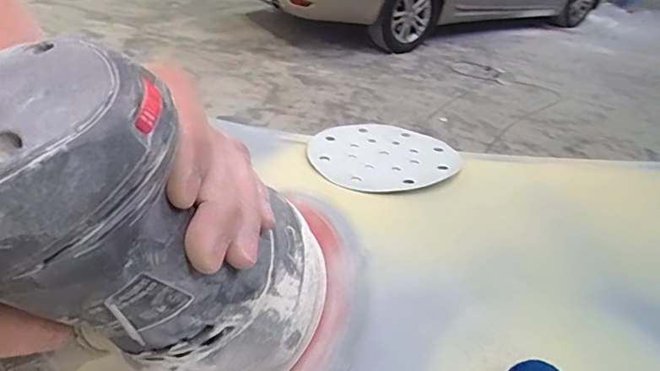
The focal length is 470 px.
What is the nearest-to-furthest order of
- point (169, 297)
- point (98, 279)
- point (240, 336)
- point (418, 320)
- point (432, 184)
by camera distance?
point (98, 279), point (169, 297), point (240, 336), point (418, 320), point (432, 184)

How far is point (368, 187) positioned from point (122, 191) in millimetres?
286

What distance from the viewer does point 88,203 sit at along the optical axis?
0.127 metres

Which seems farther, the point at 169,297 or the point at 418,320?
the point at 418,320

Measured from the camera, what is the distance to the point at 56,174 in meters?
0.120

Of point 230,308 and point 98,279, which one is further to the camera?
point 230,308

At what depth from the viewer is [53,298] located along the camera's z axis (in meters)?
0.154

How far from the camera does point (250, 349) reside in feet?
0.663

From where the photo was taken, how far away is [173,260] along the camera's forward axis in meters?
0.168

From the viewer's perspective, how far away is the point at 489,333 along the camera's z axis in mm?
282

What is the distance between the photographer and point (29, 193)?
0.119 m

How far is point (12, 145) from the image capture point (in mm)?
119

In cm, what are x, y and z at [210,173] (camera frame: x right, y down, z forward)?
(-4.4, -0.4, 17.2)

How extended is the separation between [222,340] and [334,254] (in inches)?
2.91

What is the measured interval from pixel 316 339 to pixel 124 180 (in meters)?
0.132

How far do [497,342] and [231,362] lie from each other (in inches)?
6.27

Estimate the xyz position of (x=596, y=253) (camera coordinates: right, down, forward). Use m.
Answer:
(0.209, 0.053, 0.368)

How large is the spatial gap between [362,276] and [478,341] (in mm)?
90

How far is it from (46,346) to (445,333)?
0.205 metres

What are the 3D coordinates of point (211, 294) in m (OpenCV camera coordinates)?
(-0.047, 0.043, 0.186)

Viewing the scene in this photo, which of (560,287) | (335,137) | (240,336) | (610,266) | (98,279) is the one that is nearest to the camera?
(98,279)

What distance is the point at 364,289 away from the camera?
0.786 feet

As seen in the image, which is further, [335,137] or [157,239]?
[335,137]
